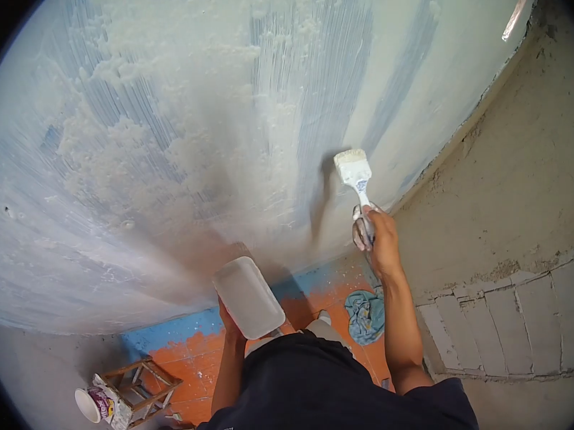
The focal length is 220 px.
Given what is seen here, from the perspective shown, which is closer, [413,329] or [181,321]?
[413,329]

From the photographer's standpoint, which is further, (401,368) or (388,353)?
(388,353)

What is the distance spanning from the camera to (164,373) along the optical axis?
3.989 ft

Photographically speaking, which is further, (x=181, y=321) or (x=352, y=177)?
(x=181, y=321)

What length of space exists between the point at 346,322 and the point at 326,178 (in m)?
1.310

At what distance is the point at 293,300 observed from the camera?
4.965 feet

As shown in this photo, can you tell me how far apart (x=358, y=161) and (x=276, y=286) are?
1.405m

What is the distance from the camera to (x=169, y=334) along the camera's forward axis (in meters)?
1.353

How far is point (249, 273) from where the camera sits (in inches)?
21.78

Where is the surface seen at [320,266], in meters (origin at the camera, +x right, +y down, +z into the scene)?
(0.248, 0.377, 1.587)

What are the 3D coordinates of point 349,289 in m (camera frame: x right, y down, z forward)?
(0.469, 0.563, 1.552)

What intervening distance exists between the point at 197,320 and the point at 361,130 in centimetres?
164.7

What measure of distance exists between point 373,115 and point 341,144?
0.082 metres

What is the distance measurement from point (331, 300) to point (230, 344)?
1183 mm

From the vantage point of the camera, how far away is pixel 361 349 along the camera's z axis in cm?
124.5

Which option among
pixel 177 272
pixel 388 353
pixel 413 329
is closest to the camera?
pixel 413 329

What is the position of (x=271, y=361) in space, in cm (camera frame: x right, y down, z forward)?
(-3.9, 32.4, 41.3)

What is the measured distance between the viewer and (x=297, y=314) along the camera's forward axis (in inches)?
57.48

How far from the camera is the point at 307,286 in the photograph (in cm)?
156.2

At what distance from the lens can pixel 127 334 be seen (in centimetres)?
131.1

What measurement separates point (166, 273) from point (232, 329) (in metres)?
0.266

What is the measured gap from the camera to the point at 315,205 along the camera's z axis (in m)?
0.596

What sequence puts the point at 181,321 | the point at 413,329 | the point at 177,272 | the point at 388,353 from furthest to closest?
the point at 181,321
the point at 177,272
the point at 388,353
the point at 413,329
